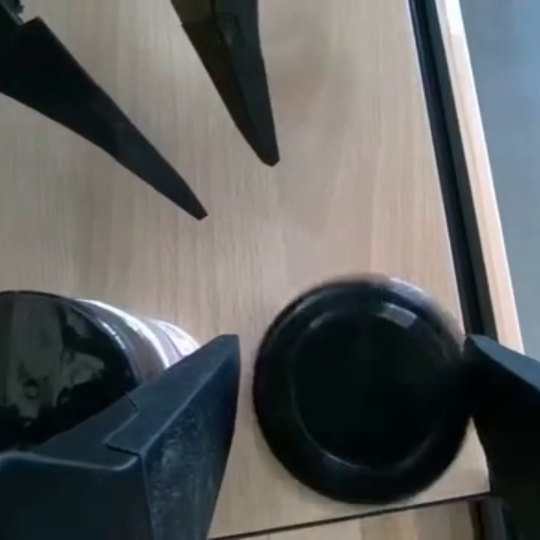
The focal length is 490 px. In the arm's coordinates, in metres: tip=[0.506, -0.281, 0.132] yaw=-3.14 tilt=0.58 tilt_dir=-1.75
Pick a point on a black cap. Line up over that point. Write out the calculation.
Black cap: pixel (363, 413)
Going straight down, the gripper lands at: (354, 352)
Gap right in the image ≈ -0.002 m
Gap up in the image ≈ -0.012 m
Image right, in the arm's axes = (cos(yaw), sin(yaw)) = (cos(-3.14), sin(-3.14)) = (-1.000, -0.002)
Image up, in the arm's axes = (-sin(yaw), cos(yaw)) = (0.002, -1.000)
Move = gap right × image right + gap up × image up = -0.002 × (-1.000, -0.002) + (-0.012) × (0.002, -1.000) = (0.002, 0.012) m
Goal = tip + move = (0.506, -0.281) + (0.002, 0.012) = (0.508, -0.269) m
Length of the move = √(0.002² + 0.012²) = 0.012 m
Lined up before the move (within 0.02 m)? 0.012 < 0.02, so yes
